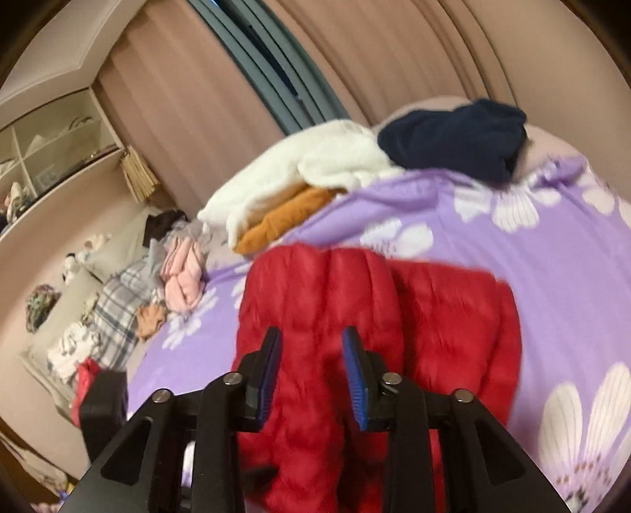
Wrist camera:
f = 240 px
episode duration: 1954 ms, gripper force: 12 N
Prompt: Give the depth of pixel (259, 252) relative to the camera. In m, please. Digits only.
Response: 0.628

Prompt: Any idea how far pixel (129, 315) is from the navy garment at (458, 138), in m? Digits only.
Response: 1.259

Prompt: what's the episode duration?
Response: The episode duration is 1954 ms.

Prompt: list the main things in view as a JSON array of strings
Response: ["red puffy garment", "white fleecy item", "mustard cloth", "navy garment", "purple floral sheet", "pile of clothes on a couch", "curtains", "wall shelves", "black gripper"]

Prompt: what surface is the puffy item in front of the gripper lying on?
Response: A bed with a purple floral sheet.

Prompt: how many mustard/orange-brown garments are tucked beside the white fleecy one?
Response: There is one.

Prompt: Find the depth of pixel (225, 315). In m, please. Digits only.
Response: 0.573

